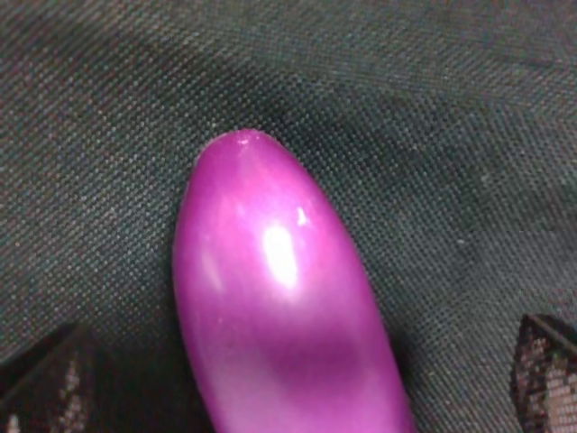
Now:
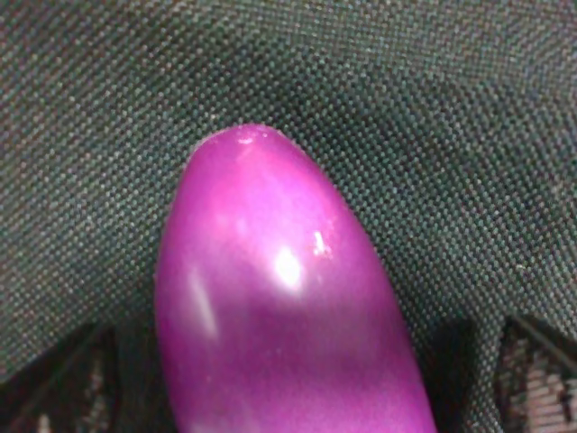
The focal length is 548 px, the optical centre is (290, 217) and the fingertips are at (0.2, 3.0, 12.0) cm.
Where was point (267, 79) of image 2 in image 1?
[257, 95]
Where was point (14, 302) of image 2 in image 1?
[48, 281]
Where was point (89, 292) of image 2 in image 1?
[112, 272]
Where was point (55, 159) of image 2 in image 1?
[85, 161]
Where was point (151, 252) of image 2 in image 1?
[162, 236]
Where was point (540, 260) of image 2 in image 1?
[475, 236]
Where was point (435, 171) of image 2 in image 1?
[390, 166]
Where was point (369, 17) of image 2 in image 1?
[335, 46]
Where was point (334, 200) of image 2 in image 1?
[312, 186]
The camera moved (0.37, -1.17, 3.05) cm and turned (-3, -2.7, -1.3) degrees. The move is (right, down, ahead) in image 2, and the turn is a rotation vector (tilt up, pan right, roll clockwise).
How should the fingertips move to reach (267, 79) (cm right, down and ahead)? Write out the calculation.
In image 1: (257, 95)
Lens distortion: small
Without the rotation = (257, 95) rotated by (3, 2.7, 1.3) degrees = (286, 64)
Parallax in x = 286 - 267 = 19 px
Pixels from centre = 286 - 290 = -4 px
Depth = (focal length · move right - pixels from centre · move ahead) / parallax = (548 · 0.37 - (-4) · 3.05) / 19 = (202.76 - (-12.2)) / 19 = 214.96 / 19 = 11.3 cm
Right of the camera = (x - centre x) · depth / focal length = (267 - 290) · 11.3 / 548 = -0.5 cm
Down from the camera = (y - centre y) · depth / focal length = (79 - 217) · 11.3 / 548 = -2.8 cm
Offset = (right, down, depth) - fingertips = (-0.5, -2.8, 11.3) - (0.2, 3.0, 12.0) = (-0.7, -5.8, -0.7) cm
If I closed now, would that point be between the fingertips? no
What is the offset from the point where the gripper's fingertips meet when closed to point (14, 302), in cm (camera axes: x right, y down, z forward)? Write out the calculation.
In image 1: (48, 281)
Lens distortion: small
Without the rotation = (48, 281) rotated by (3, 2.7, 1.3) degrees = (78, 246)
Parallax in x = 78 - 14 = 64 px
Pixels from centre = 78 - 290 = -212 px
Depth = (focal length · move right - pixels from centre · move ahead) / parallax = (548 · 0.37 - (-212) · 3.05) / 64 = (202.76 - (-646.6)) / 64 = 849.36 / 64 = 13.3 cm
Right of the camera = (x - centre x) · depth / focal length = (14 - 290) · 13.3 / 548 = -6.7 cm
Down from the camera = (y - centre y) · depth / focal length = (302 - 217) · 13.3 / 548 = 2.1 cm
Offset = (right, down, depth) - fingertips = (-6.7, 2.1, 13.3) - (0.2, 3.0, 12.0) = (-6.9, -0.9, 1.3) cm
If I closed now, would that point be between the fingertips? no
